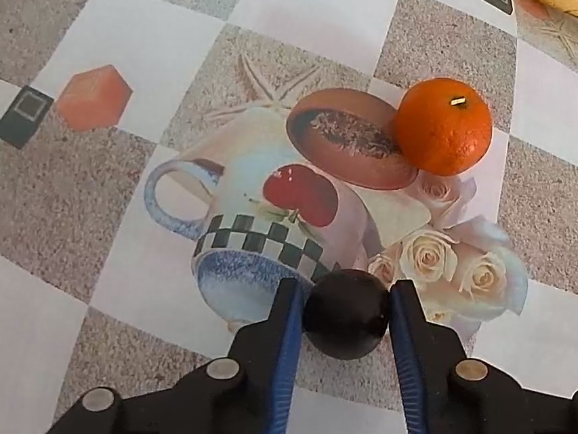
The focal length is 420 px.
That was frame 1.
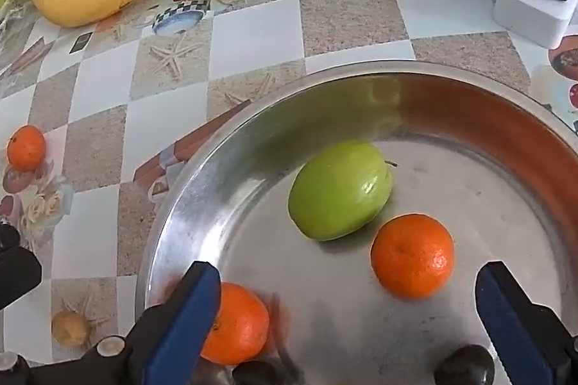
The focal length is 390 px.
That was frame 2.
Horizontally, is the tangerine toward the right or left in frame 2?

Left

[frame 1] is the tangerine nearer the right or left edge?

Right

